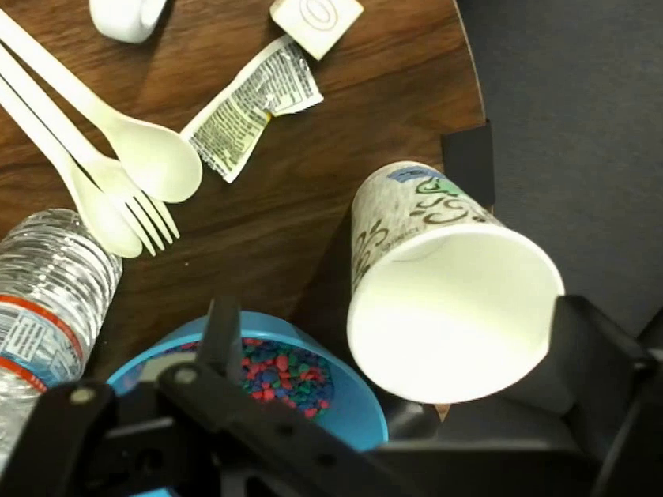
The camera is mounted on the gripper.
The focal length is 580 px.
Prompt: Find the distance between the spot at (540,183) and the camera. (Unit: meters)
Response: 1.106 m

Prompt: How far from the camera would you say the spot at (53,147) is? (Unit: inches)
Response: 11.3 in

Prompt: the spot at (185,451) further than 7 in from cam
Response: no

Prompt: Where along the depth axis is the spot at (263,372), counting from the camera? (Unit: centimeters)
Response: 37.4 cm

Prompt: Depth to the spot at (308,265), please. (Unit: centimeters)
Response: 35.7 cm

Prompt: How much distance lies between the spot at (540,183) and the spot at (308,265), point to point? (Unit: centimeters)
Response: 86.0 cm

